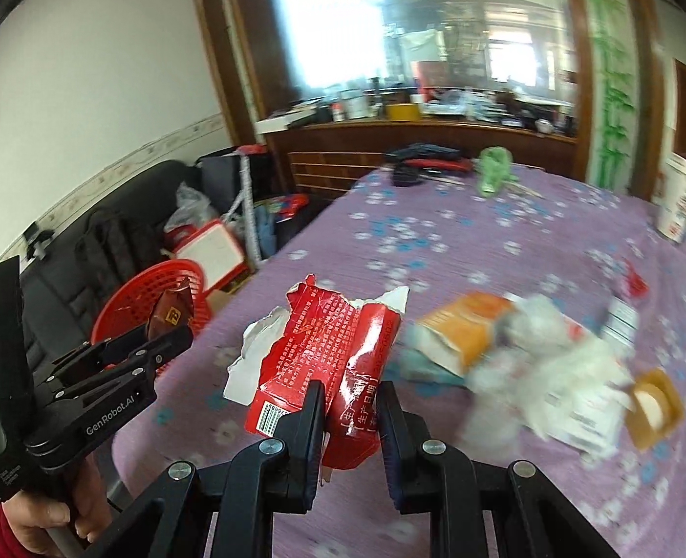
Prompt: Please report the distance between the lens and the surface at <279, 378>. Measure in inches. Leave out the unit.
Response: 4.8

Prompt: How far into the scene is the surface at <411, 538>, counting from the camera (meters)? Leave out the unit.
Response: 0.141

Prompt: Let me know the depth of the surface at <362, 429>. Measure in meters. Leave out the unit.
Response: 0.104

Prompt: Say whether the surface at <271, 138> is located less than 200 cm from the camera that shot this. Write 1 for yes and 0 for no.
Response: 1

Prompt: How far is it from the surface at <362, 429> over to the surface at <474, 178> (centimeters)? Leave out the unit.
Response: 62.6

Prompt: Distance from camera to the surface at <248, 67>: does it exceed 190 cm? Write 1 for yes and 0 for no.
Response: 0

